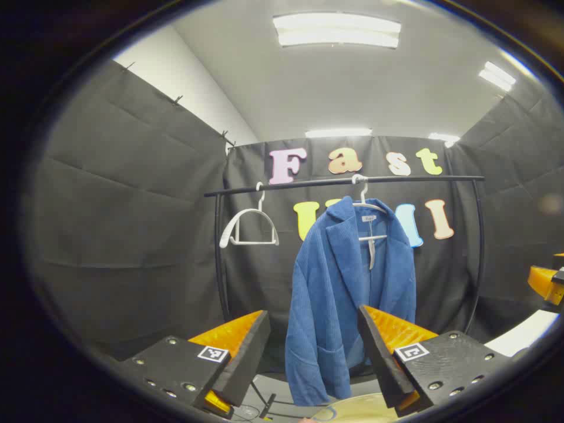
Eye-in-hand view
### Find the depth of point <242, 278>.
Options: 27.1 centimeters | 52.2 centimeters | 100.8 centimeters | 14.0 centimeters
100.8 centimeters

### Find the depth of point <338, 339>.
Options: 8.7 centimeters | 16.3 centimeters | 30.5 centimeters
30.5 centimeters

### Find the depth of point <358, 188>.
Options: 491.7 centimeters | 297.8 centimeters | 180.4 centimeters | 109.3 centimeters
109.3 centimeters

### Find the depth of point <448, 254>.
Options: 36.5 centimeters | 70.6 centimeters
70.6 centimeters

### Find the depth of point <343, 187>.
Options: 185.2 centimeters | 112.2 centimeters
112.2 centimeters

### Find the depth of point <202, 241>.
Options: 102.6 centimeters | 52.7 centimeters | 27.1 centimeters | 13.9 centimeters
102.6 centimeters

### Any idea how far point <338, 339> is from point <343, 187>?
Options: 57.8 centimeters | 33.7 centimeters | 19.6 centimeters | 99.2 centimeters
99.2 centimeters

### Point <199, 189>: less than 200 centimeters from camera?
Options: Yes | No
Yes

